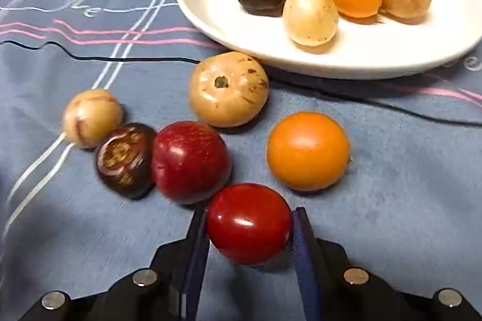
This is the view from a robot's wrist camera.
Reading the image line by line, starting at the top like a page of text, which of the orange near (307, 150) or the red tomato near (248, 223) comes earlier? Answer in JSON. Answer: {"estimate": "the orange"}
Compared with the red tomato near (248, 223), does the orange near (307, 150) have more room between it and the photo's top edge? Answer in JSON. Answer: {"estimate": "no"}
